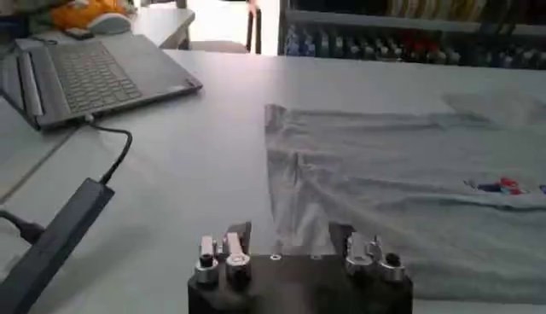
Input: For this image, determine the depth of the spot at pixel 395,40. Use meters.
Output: About 1.458 meters from the camera.
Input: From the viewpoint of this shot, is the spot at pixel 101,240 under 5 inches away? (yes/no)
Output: No
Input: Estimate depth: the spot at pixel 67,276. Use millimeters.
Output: Looks like 246 millimeters.
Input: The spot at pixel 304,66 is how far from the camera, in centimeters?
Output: Around 63.3 centimeters.
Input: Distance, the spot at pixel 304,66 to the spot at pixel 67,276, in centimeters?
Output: Around 55.7 centimeters.
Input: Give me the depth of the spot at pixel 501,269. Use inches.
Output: I'd estimate 10.5 inches.
